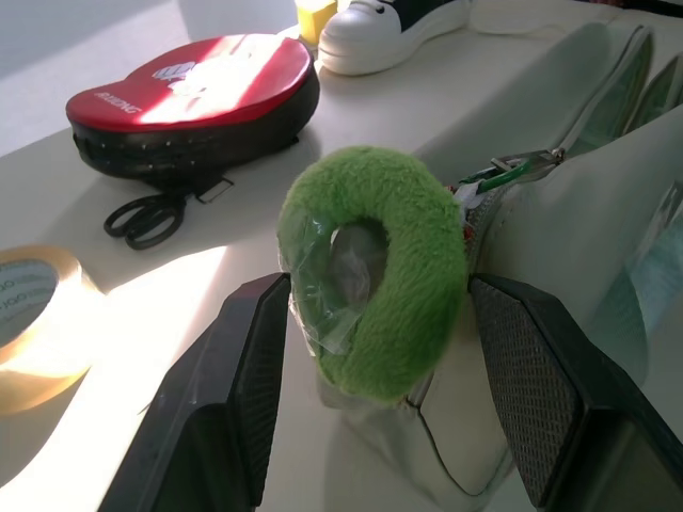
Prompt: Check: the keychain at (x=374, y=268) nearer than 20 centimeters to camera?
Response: yes

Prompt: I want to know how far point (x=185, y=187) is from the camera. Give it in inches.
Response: 14.6 inches

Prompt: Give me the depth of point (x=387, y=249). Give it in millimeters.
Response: 114 millimeters

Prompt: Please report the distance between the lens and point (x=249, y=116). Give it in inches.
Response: 14.1 inches

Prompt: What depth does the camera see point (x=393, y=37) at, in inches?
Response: 19.4 inches

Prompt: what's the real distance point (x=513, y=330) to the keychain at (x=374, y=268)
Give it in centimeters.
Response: 4.3 centimeters

